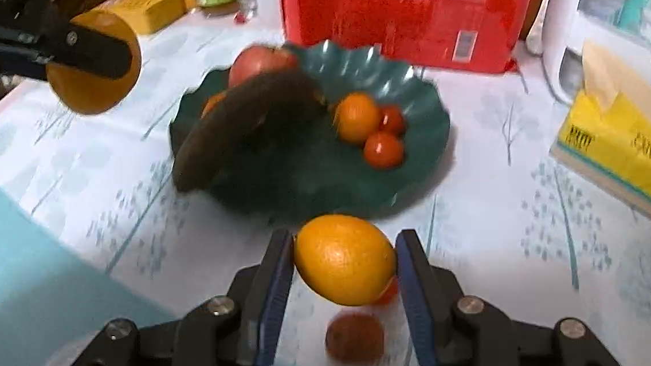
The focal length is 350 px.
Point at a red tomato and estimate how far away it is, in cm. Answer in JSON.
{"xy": [382, 152], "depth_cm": 26.3}
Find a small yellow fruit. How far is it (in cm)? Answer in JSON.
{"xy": [347, 260], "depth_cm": 10.8}
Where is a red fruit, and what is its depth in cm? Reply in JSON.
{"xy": [258, 59], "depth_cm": 29.6}
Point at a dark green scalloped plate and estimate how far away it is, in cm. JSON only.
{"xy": [309, 176], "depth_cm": 26.9}
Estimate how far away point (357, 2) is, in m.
0.351
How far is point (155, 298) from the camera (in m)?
0.190
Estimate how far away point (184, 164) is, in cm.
21.6
